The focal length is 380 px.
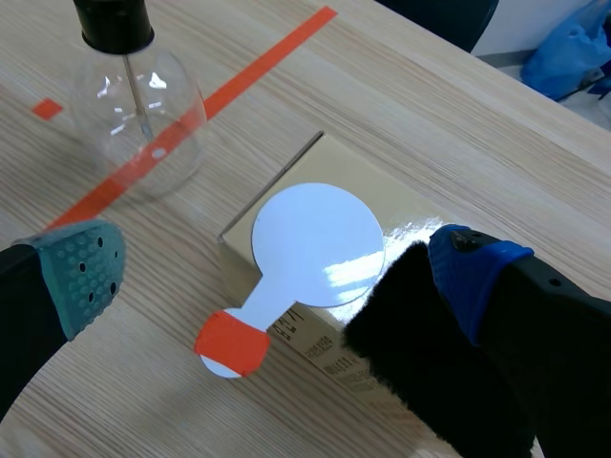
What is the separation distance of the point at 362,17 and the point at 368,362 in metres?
0.44

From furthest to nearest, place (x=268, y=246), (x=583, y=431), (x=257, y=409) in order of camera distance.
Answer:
(x=257, y=409), (x=268, y=246), (x=583, y=431)

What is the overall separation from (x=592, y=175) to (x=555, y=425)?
0.43 m

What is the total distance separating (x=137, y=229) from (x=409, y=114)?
289 millimetres

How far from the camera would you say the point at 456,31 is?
0.48 m

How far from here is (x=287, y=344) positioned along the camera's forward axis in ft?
0.91

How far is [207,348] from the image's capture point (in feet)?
0.55

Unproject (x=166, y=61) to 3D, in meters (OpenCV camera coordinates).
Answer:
(-0.097, -0.111, 0.249)

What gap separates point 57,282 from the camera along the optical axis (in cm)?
8.5

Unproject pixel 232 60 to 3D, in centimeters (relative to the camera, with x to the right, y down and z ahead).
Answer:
(-8.3, -17.7, 39.5)

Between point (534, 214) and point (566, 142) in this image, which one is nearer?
point (534, 214)

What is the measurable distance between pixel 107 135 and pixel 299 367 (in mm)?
213

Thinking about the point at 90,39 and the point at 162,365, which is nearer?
the point at 90,39

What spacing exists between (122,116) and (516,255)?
0.821ft

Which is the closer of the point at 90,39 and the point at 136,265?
the point at 90,39

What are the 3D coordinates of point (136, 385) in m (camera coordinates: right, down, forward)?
(-0.117, 0.107, 0.248)

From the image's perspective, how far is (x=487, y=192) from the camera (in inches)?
14.44

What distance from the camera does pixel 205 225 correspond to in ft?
1.01

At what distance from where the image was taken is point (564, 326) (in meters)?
0.07

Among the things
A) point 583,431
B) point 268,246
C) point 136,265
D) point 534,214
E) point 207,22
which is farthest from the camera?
point 207,22

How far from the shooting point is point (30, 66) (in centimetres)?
35.3

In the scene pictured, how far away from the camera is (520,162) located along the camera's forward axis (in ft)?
1.28

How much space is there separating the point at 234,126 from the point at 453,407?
29.4 centimetres
